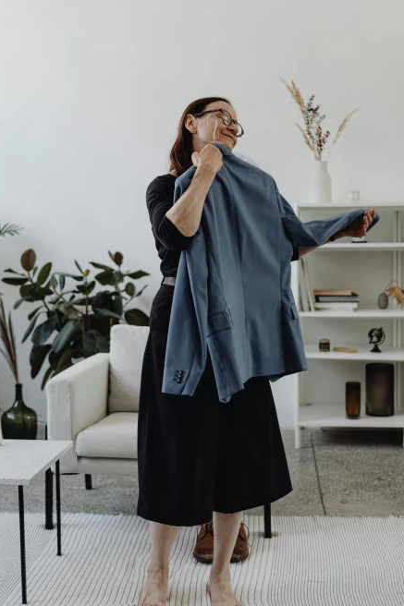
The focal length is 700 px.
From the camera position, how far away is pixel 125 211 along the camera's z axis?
14.1 feet

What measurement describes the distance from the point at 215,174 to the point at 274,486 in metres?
0.88

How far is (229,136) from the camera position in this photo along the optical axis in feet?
6.34

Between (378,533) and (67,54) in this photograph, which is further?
(67,54)

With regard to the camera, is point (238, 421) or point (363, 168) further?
point (363, 168)

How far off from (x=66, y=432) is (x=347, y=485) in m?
1.32

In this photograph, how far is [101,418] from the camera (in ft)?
9.81

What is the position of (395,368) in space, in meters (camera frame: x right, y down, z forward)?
(1.14, 0.38, 4.16)

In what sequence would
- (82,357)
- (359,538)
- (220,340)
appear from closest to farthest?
(220,340), (359,538), (82,357)

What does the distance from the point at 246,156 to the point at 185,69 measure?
2.11 feet

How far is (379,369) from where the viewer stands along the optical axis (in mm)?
3892

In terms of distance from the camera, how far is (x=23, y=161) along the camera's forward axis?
436cm

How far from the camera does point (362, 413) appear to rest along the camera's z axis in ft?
13.3

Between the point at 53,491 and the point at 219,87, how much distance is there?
8.33 feet

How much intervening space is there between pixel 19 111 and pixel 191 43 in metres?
1.14

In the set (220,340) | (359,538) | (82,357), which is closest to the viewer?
(220,340)

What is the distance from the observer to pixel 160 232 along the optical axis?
179 cm

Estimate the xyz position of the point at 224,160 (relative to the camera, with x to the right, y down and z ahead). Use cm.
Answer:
(6, -39, 191)

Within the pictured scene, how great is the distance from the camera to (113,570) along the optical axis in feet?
7.59

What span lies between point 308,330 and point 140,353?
1.44 m

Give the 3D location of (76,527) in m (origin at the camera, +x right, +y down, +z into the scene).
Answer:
(-0.47, 0.85, 2.68)

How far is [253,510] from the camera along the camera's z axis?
2920 millimetres

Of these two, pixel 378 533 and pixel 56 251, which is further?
pixel 56 251
